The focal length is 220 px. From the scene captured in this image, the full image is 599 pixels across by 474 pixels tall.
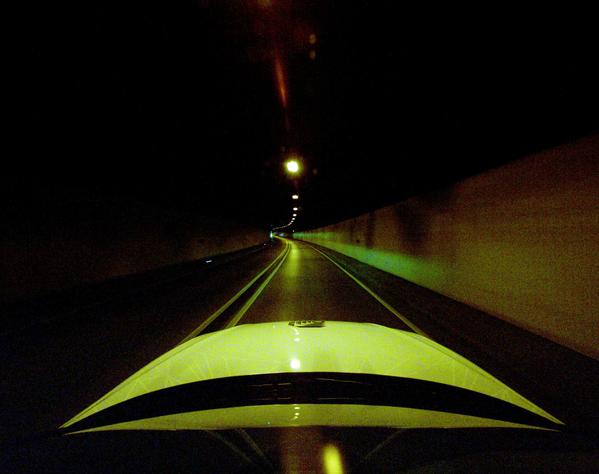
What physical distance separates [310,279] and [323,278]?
0.47 metres

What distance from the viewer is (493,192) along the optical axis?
13.1ft

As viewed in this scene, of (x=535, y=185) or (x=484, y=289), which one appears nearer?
(x=535, y=185)

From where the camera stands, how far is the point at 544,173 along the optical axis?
315cm

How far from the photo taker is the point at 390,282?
265 inches

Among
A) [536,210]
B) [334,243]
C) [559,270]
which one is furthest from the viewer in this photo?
[334,243]

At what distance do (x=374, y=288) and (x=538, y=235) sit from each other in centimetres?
389

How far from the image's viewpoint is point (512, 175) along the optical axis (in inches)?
143

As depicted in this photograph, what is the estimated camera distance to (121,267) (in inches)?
303

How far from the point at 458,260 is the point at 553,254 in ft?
6.18

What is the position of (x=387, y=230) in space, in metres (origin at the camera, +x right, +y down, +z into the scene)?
(3.34, -0.19, 8.95)

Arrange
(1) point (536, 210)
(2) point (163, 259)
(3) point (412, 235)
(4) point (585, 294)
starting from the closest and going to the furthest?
1. (4) point (585, 294)
2. (1) point (536, 210)
3. (3) point (412, 235)
4. (2) point (163, 259)

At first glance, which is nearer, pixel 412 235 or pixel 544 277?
pixel 544 277

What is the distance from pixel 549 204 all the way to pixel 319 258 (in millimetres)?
12437

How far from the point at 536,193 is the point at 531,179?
223 mm

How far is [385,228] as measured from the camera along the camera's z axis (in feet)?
30.3

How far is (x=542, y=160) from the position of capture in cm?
319

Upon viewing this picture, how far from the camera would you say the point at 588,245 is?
265cm

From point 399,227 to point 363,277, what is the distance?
7.14ft

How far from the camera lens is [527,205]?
11.1ft

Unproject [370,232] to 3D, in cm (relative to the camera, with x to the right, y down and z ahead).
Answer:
(334, -18, 1125)

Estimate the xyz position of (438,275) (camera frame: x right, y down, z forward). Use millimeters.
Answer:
(3345, 963, 5552)

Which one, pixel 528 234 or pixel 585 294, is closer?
pixel 585 294
